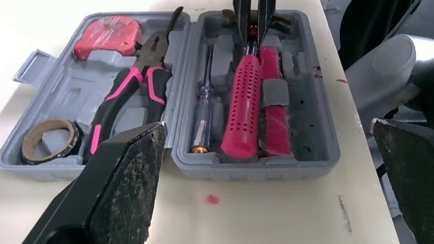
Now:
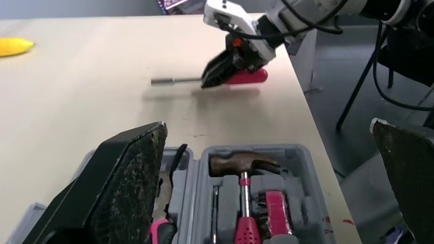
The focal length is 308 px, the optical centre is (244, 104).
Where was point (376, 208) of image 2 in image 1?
[376, 90]
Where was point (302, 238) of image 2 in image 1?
[292, 86]
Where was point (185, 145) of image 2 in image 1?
[181, 8]
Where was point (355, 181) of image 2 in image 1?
[359, 66]
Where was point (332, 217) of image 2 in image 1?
[325, 73]
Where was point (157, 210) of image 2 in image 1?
[153, 61]
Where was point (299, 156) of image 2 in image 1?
[296, 21]
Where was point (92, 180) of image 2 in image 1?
on the gripper
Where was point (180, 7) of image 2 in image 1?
out of view
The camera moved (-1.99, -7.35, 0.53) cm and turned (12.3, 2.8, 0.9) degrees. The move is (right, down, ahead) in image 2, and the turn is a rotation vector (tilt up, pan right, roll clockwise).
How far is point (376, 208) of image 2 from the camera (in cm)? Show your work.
Match in image 1: (376, 90)
Lens distortion: small
With the camera's turn undone = (376, 90) rotated by (-12.3, -2.8, -0.9) degrees = (360, 154)
Parallax in y = 154 - 208 = -54 px
Pixels from centre = 154 - 104 = 50 px
Depth = (focal length × move down - pixels from centre × move ahead) / parallax = (308 × (-7.35) - 50 × 0.53) / (-54) = (-2263.8 - 26.5) / (-54) = -2290.3 / (-54) = 42.4 cm
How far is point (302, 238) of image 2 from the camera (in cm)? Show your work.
Match in image 1: (292, 86)
Lens distortion: small
With the camera's turn undone = (292, 86) rotated by (-12.3, -2.8, -0.9) degrees = (277, 152)
Parallax in y = 152 - 238 = -86 px
Pixels from centre = 152 - 104 = 48 px
Depth = (focal length × move down - pixels from centre × move ahead) / parallax = (308 × (-7.35) - 48 × 0.53) / (-86) = (-2263.8 - 25.44) / (-86) = -2289.24 / (-86) = 26.6 cm
